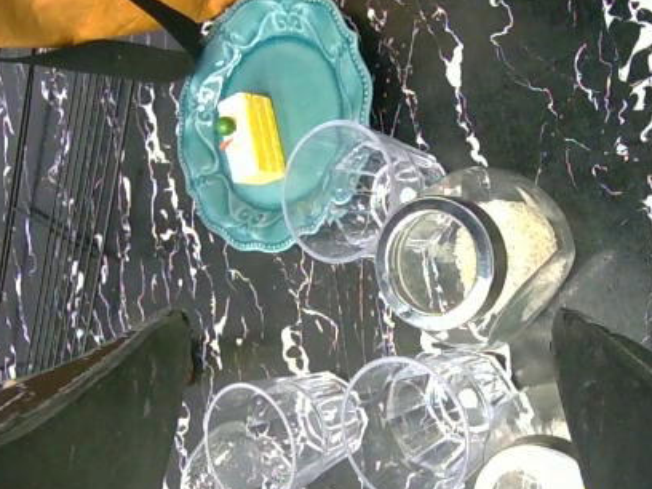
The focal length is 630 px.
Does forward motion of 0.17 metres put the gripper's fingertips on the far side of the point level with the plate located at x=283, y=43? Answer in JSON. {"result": false}
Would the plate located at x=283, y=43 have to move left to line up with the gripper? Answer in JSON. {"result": false}
